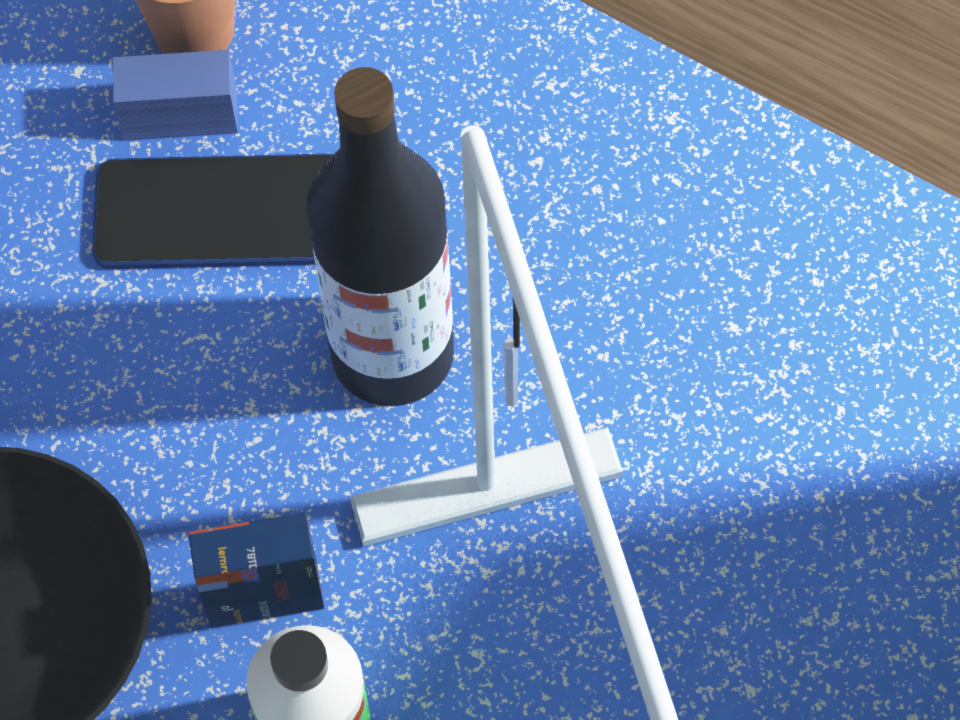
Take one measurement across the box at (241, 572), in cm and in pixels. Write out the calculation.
True size ≈ 6.8 cm
Edge pixels: (195, 580), (316, 560)
Apparent size = √((316 - 195)² + (580 - 560)²) = 123 px
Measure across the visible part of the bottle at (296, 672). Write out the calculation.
True size ≈ 6.1 cm
Edge pixels: (248, 672), (361, 672)
Apparent size = 361 - 248 = 113 px
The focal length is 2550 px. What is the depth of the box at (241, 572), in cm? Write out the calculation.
Depth = focal length × true size / apparent size = 2550 × 6.8 / 123 = 141.0 cm
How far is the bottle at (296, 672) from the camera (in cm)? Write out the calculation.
Depth = focal length × true size / apparent size = 2550 × 6.1 / 113 = 137.7 cm
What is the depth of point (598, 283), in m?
1.585
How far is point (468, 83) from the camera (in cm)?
164.9
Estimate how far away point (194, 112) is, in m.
1.609
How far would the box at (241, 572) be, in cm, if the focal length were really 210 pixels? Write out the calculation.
Depth = focal length × true size / apparent size = 210 × 6.8 / 123 = 11.6 cm
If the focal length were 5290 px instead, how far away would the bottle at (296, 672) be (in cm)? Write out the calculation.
Depth = focal length × true size / apparent size = 5290 × 6.1 / 113 = 285.6 cm
